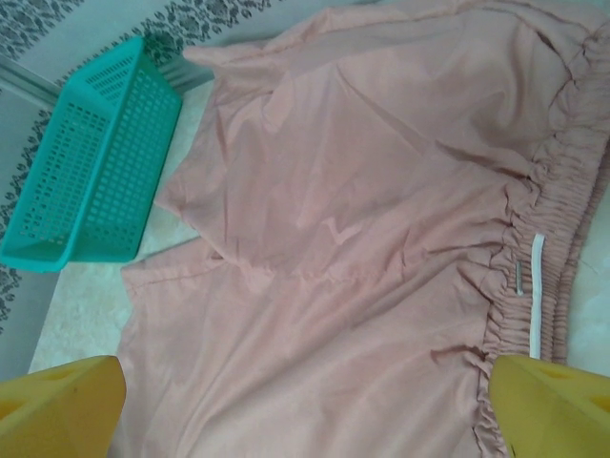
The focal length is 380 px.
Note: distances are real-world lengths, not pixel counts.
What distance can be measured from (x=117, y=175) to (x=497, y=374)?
52.7 cm

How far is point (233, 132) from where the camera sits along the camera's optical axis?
1.670ft

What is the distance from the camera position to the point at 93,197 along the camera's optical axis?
475mm

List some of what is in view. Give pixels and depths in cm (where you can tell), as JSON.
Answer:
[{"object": "pink fabric", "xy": [315, 287], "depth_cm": 35.6}, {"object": "white drawstring", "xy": [536, 297], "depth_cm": 24.6}, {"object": "basket", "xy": [91, 167]}]

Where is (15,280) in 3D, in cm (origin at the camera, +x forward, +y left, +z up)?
(67.9, 53.0, -8.6)

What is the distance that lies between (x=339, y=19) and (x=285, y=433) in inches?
16.76

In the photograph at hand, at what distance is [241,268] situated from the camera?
0.419m

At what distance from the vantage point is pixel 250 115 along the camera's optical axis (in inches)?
19.64

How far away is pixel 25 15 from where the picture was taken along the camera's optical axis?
0.568 metres

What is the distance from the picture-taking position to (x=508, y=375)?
0.284 ft

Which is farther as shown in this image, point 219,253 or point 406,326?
point 219,253

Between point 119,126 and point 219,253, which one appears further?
point 119,126

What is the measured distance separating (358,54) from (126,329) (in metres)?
0.451

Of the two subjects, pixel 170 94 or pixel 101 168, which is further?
pixel 170 94

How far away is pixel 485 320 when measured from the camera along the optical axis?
10.32 inches

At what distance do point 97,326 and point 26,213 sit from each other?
235 millimetres

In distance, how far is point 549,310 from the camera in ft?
0.792

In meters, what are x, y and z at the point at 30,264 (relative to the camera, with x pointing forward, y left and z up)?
(0.506, 0.376, -0.043)
